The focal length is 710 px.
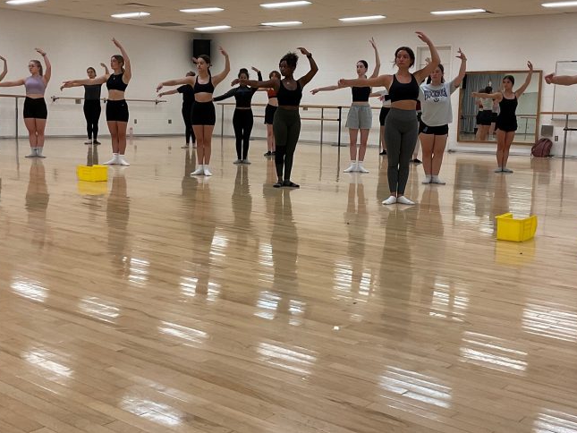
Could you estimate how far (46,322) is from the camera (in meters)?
3.12

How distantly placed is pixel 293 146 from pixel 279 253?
149 inches

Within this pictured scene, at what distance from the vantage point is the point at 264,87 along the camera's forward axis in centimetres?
748

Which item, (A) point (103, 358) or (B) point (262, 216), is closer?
(A) point (103, 358)

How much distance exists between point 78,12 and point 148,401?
1688 cm

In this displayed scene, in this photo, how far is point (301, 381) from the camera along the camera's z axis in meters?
2.48

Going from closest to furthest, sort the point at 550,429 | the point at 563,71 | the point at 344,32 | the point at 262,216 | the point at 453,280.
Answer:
the point at 550,429 → the point at 453,280 → the point at 262,216 → the point at 563,71 → the point at 344,32

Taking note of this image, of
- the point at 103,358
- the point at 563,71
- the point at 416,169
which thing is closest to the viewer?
the point at 103,358

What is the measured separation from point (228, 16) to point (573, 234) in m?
13.4

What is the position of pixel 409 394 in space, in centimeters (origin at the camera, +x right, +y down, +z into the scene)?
(40, 59, 238)

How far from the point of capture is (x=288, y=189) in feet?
26.4

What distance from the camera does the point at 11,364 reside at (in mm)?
2620

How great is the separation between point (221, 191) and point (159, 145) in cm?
872

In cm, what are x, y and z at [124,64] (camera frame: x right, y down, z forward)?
(-218, -203, 953)

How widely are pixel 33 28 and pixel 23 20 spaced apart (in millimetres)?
305

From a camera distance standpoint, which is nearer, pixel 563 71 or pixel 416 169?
pixel 416 169

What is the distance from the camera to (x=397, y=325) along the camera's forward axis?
3158 millimetres

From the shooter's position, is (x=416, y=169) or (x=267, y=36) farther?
(x=267, y=36)

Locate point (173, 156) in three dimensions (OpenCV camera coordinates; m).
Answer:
(-2.06, -1.08, 12.78)

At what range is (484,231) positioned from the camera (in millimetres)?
5648

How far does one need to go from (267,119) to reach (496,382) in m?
11.8

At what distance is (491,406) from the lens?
2294 millimetres

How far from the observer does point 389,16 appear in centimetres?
1644
